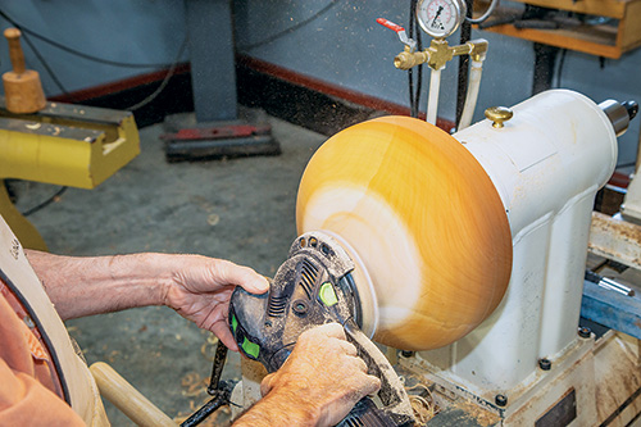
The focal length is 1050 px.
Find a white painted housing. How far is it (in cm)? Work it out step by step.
Pixel: (542, 236)
Edges: (496, 393), (566, 90)
Span in the image = √((566 − 496)² + (393 − 90)²) = 311 px
Actual span ≈ 44.0 cm
Distance = focal length × actual span ÷ span in the image = 1050 × 44.0 ÷ 311 = 148.6 cm
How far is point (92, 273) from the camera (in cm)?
159.4
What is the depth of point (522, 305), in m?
1.481
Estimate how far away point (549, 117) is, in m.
1.468
